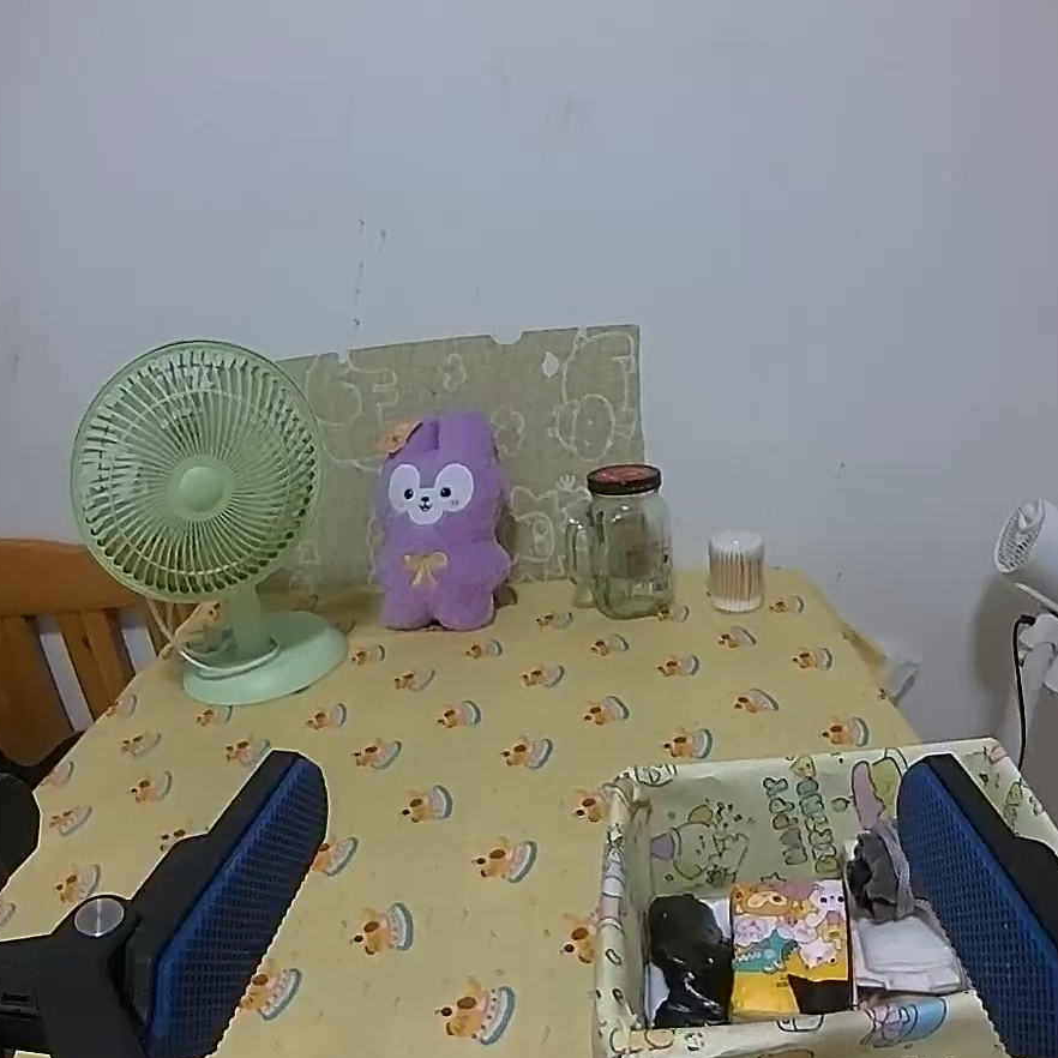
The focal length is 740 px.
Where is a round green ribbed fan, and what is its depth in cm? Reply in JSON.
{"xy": [196, 475], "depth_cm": 50.2}
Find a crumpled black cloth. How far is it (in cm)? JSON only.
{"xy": [687, 943], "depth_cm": 29.5}
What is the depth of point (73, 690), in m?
0.849
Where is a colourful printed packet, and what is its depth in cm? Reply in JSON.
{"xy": [789, 943], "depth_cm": 26.6}
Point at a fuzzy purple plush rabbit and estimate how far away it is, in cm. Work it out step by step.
Pixel: (442, 523)
Edge pixels: (443, 413), (443, 629)
Span in the image = 629 - 413 = 216 px
True span ≈ 22.6 cm
Depth = focal length · true span / span in the image = 740 · 22.6 / 216 = 77.4 cm
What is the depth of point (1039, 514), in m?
0.702
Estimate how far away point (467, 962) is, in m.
0.345
